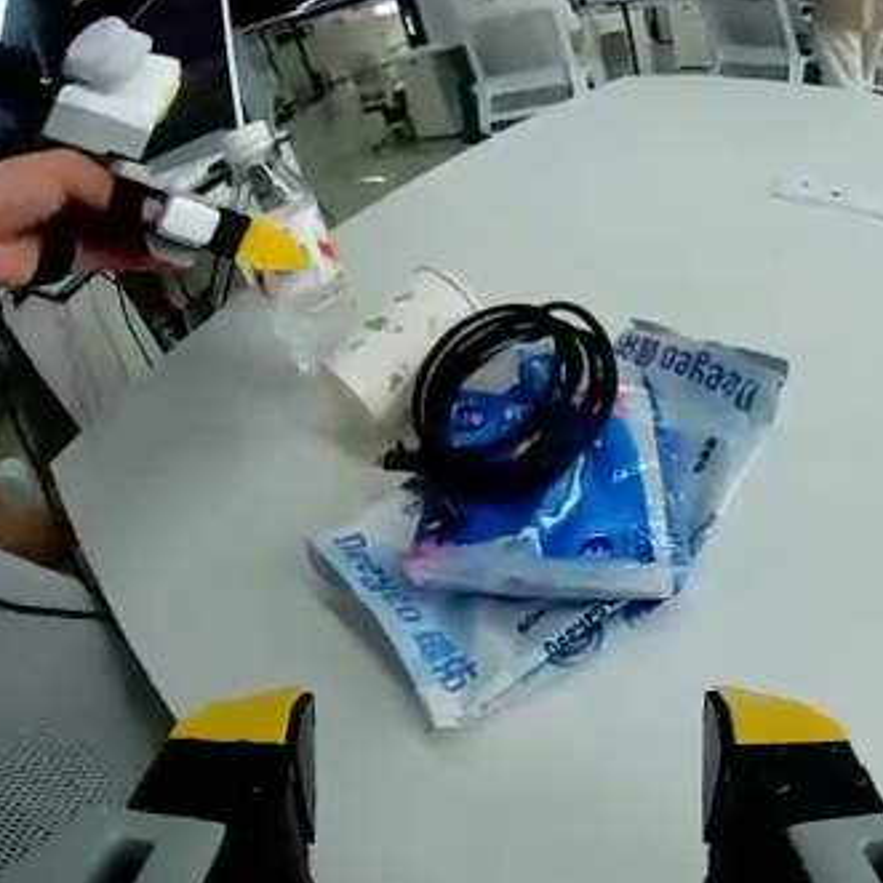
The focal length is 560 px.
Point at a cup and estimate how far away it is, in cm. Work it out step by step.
Location: (374, 366)
Endpoints: (346, 400), (459, 286)
Apparent span = sqrt((459 - 346)^2 + (400 - 286)^2) = 161 px
True span ≈ 8.5 cm
Distance from the camera = focal length * true span / apparent span = 560 * 8.5 / 161 = 29.6 cm
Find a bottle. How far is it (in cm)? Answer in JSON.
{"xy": [310, 300], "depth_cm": 33.2}
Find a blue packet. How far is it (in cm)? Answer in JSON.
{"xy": [470, 649], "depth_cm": 19.8}
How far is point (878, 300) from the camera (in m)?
0.293
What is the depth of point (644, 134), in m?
0.626
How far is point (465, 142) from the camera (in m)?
3.528
